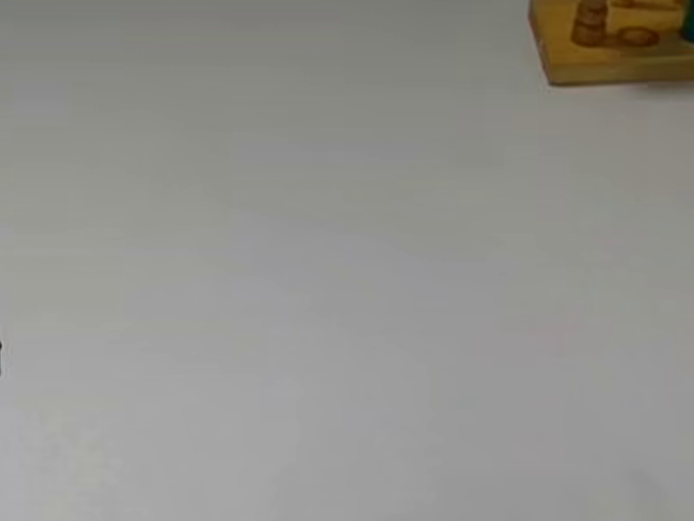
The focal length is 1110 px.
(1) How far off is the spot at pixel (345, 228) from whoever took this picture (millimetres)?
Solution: ~382mm
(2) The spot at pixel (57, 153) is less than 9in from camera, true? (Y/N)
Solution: N
